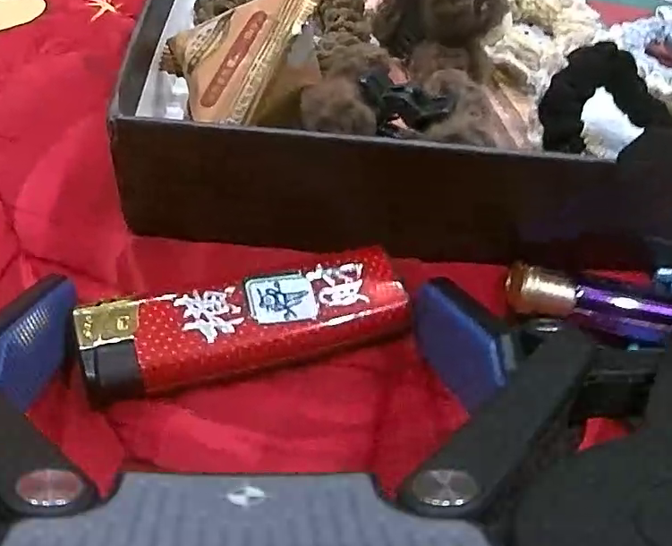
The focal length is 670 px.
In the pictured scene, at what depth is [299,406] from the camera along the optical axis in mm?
157

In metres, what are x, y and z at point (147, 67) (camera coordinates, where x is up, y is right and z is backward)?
(0.060, -0.056, -0.186)

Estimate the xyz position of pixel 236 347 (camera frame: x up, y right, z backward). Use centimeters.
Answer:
(-1.7, -2.1, -14.5)

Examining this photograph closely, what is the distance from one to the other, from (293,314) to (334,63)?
0.076 metres

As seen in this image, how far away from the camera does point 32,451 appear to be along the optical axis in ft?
0.223

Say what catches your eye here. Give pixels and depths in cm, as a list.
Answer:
- black shallow box (340, 197): 16.9 cm
- red lighter (242, 331): 14.7 cm

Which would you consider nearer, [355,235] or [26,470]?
[26,470]

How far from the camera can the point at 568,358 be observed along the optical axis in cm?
9.6

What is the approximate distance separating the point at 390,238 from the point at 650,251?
0.273 ft

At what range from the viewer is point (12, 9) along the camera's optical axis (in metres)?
0.249

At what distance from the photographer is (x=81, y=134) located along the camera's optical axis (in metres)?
0.205

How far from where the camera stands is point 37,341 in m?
0.119

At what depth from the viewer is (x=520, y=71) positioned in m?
0.229

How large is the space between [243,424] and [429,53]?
13.5 centimetres

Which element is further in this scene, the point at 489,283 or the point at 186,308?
the point at 489,283

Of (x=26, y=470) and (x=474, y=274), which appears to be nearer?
(x=26, y=470)

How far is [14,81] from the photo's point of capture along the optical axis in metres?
0.218

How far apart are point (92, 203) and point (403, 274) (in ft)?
0.299
